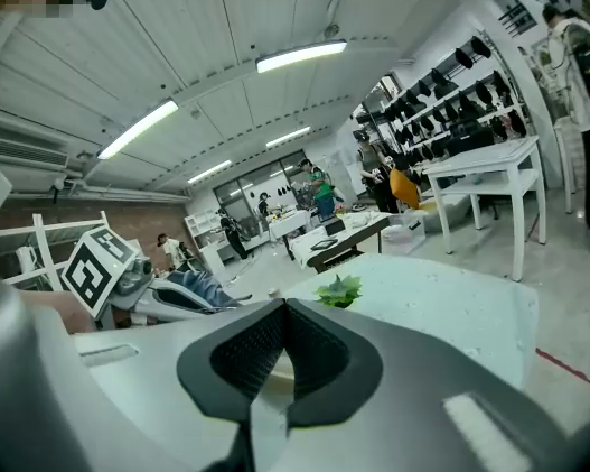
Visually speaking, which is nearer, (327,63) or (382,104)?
(327,63)

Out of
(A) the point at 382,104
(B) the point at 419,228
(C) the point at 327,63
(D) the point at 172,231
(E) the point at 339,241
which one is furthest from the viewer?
(D) the point at 172,231

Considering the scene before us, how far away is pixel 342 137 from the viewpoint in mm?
4640

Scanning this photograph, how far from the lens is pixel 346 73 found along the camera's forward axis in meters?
2.310

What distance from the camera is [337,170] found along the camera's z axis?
475.4 centimetres

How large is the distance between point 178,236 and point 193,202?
1.054 metres

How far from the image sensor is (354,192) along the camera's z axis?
4882mm

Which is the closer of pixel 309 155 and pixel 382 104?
pixel 382 104

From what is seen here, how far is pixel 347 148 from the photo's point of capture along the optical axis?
470.5 cm

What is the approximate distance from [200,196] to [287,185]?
8.248ft

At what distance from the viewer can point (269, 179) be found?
4.492 metres

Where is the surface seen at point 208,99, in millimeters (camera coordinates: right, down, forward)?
(-1262, -1974, 1844)

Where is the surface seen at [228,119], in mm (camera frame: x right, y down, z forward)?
(-1220, -2131, 2571)

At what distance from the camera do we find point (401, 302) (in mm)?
314

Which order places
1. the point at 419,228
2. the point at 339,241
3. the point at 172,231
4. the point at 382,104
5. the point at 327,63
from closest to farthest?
1. the point at 339,241
2. the point at 419,228
3. the point at 327,63
4. the point at 382,104
5. the point at 172,231

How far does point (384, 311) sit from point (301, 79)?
336.3cm

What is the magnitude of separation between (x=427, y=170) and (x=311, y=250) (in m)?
1.146

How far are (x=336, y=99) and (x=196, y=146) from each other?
3373 mm

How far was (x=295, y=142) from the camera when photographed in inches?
176.65

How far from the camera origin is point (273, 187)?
4.529 meters

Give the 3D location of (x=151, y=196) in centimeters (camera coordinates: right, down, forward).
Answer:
(-336.1, -85.0, 317.4)

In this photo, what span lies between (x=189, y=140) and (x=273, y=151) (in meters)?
2.375
